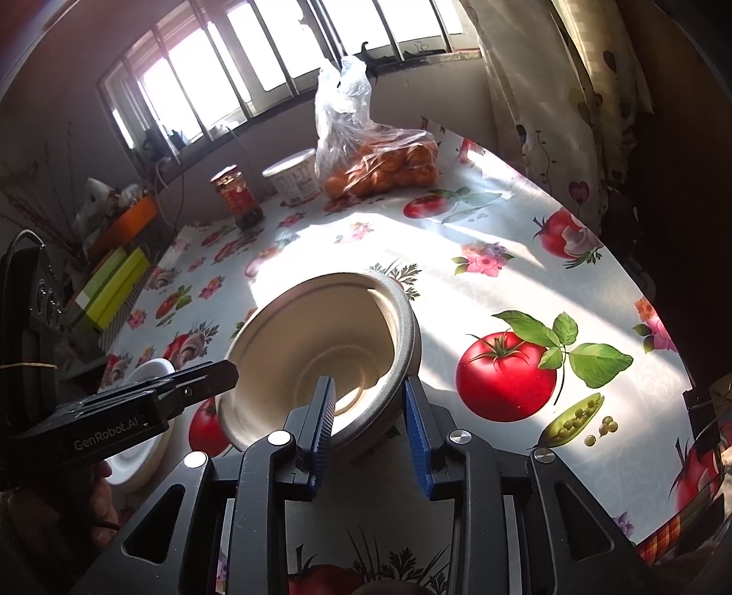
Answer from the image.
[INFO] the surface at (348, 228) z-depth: 14.7 inches
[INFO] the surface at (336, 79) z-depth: 11.7 inches
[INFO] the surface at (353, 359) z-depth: 7.6 inches
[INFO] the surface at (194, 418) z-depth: 9.0 inches
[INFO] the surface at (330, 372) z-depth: 7.7 inches
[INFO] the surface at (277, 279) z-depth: 13.5 inches
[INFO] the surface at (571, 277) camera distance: 7.5 inches
